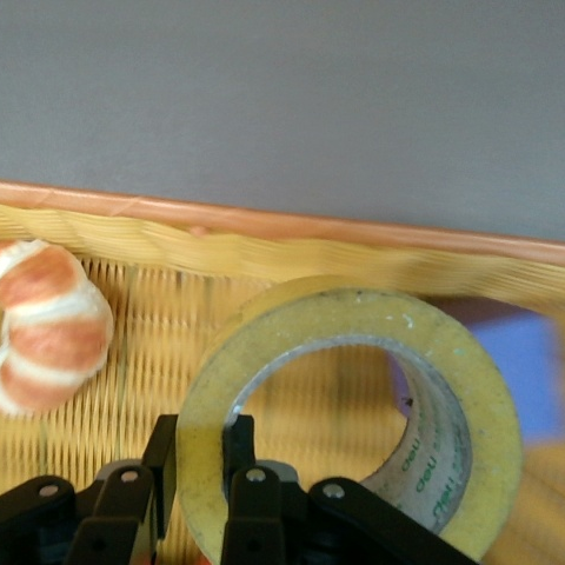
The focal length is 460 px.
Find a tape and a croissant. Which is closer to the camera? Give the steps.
Tape: pixel (351, 413), depth ≈ 28.9 cm
Croissant: pixel (39, 326), depth ≈ 23.5 cm
Compare the depths: 23.5 < 28.9
Answer: croissant
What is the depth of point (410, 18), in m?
0.261
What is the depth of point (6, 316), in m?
0.245
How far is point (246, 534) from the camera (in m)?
0.090
